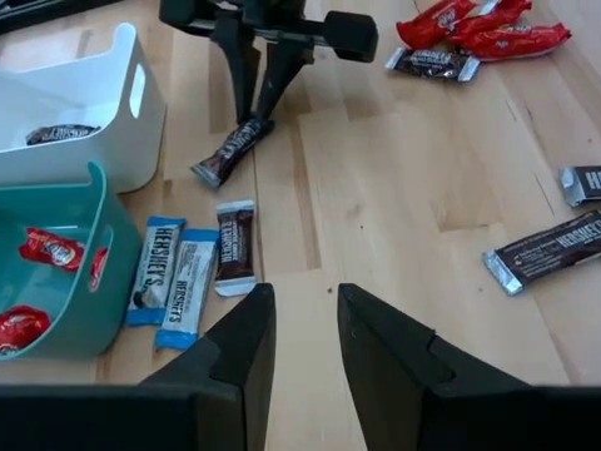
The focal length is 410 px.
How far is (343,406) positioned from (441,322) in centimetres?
8.3

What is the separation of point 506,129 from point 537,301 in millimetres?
143

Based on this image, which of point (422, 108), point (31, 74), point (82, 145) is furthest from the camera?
point (31, 74)

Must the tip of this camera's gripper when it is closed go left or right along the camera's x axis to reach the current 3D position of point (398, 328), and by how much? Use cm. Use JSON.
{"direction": "right", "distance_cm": 1.7}

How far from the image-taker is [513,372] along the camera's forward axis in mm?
249

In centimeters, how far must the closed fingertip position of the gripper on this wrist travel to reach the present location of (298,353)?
17.5

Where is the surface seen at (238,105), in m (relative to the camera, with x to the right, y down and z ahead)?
(-0.056, -0.107, 0.361)

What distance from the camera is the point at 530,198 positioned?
0.303m

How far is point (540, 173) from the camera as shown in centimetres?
31.2

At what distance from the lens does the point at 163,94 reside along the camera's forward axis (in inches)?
16.64

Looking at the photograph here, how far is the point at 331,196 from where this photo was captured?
0.329m

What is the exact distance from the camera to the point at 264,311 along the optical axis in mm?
86

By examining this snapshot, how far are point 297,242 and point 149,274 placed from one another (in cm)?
11.6

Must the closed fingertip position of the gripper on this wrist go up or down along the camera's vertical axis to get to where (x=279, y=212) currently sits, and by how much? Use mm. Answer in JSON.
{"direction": "up", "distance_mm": 31}

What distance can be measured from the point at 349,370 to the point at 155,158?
327 millimetres

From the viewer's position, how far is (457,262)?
0.288 meters

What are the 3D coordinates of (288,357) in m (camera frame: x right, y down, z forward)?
(-0.009, 0.089, 0.271)

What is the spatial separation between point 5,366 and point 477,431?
363 mm

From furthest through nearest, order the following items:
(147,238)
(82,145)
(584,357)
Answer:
(147,238) → (82,145) → (584,357)

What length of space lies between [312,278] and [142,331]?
133 millimetres

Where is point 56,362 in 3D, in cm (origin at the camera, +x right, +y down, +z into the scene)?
(-18.4, 10.4, 29.1)

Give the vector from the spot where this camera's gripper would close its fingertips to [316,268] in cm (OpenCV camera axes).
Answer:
(0.9, 1.2, 19.1)

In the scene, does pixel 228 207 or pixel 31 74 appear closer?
pixel 228 207

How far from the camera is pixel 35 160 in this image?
0.301m

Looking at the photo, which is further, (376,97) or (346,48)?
(376,97)

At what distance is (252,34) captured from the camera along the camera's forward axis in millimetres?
354

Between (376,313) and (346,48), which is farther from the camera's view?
(346,48)
